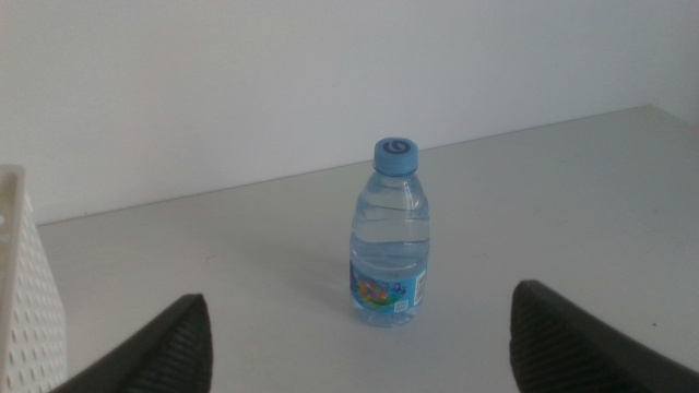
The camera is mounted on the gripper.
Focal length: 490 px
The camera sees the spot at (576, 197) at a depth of 57.1 centimetres.
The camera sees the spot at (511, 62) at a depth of 64.0 centimetres.
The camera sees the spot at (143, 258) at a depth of 47.6 centimetres.
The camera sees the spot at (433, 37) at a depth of 57.5 centimetres.
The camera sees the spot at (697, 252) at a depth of 49.2 centimetres.
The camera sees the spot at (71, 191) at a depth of 52.2 centimetres.
